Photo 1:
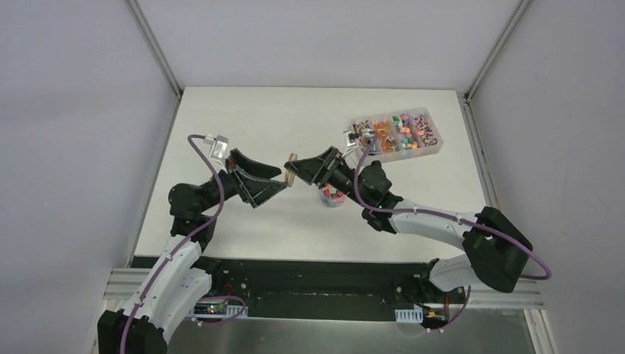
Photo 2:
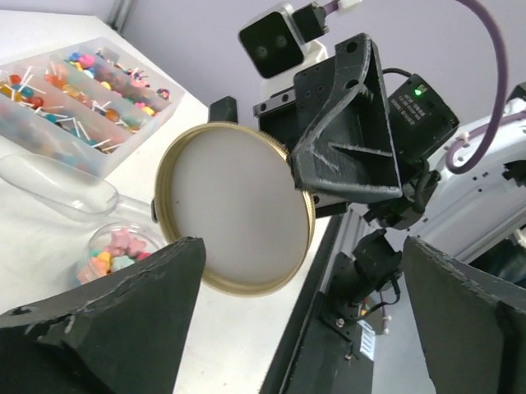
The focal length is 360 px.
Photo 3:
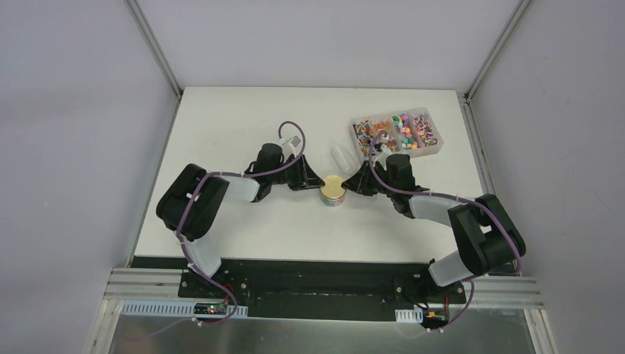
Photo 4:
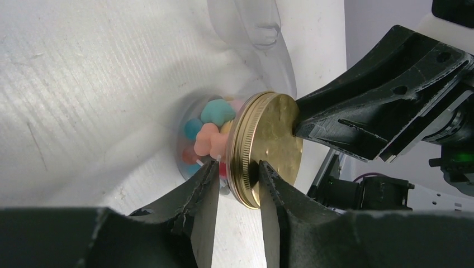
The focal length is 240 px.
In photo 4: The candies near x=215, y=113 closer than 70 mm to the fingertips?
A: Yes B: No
A
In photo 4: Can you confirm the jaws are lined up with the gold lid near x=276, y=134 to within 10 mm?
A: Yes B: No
B
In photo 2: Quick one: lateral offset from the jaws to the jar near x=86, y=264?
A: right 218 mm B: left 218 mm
B
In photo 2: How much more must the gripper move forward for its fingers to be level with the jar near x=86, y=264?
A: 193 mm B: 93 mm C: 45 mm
B
